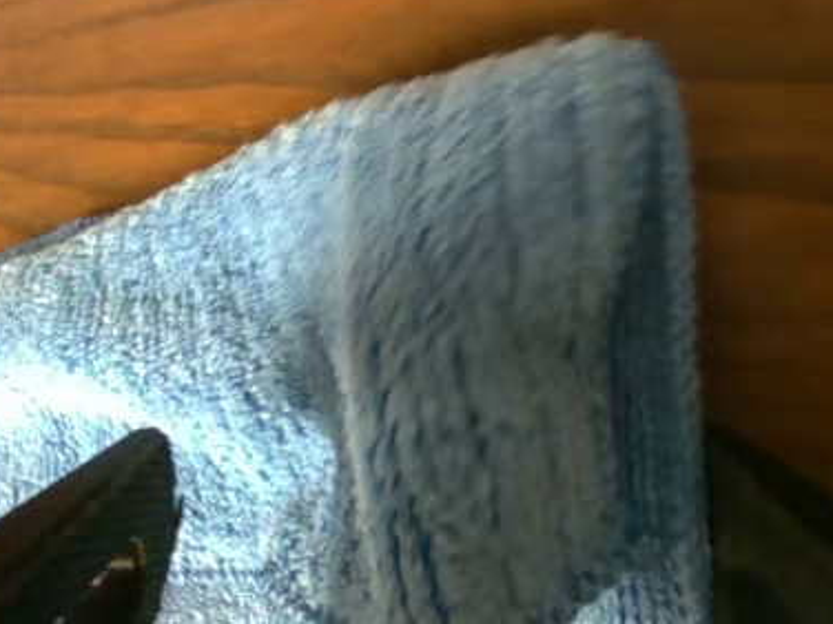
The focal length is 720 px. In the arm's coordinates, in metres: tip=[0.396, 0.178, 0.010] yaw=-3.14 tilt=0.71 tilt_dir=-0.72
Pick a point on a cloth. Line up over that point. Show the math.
Cloth: pixel (382, 310)
Going straight down, the gripper lands at: (421, 486)
Gap right in the image ≈ -0.005 m
Gap up in the image ≈ 0.023 m
Image right, in the arm's axes = (cos(yaw), sin(yaw)) = (cos(-3.14), sin(-3.14)) = (-1.000, -0.002)
Image up, in the arm's axes = (-sin(yaw), cos(yaw)) = (0.002, -1.000)
Move = gap right · image right + gap up · image up = -0.005 · (-1.000, -0.002) + 0.023 · (0.002, -1.000) = (0.005, -0.023) m
Goal = tip + move = (0.396, 0.178) + (0.005, -0.023) = (0.401, 0.155) m
Length of the move = √(0.005² + (-0.023)²) = 0.024 m
Lined up before moving (within 0.02 m)? 0.024 ≥ 0.02, so no
